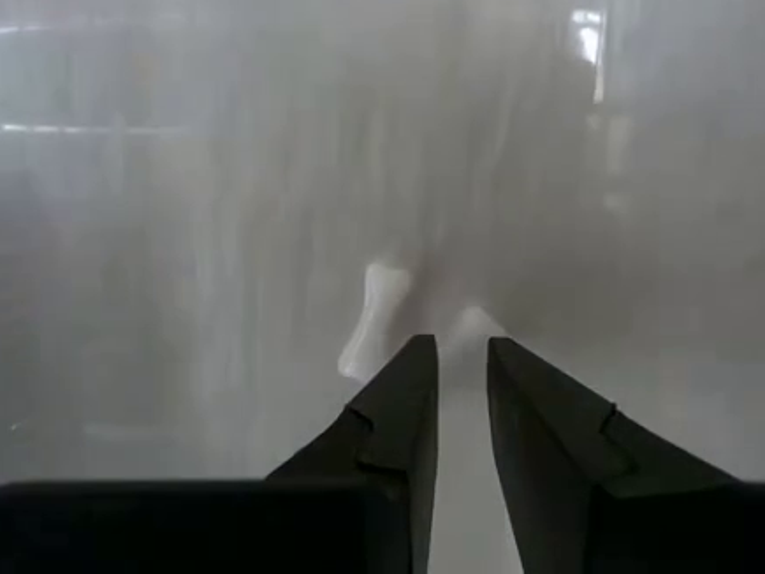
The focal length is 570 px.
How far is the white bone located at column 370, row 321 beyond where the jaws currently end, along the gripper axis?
Still 0.9 cm.

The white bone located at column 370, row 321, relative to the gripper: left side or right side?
Left, as far as I can tell.

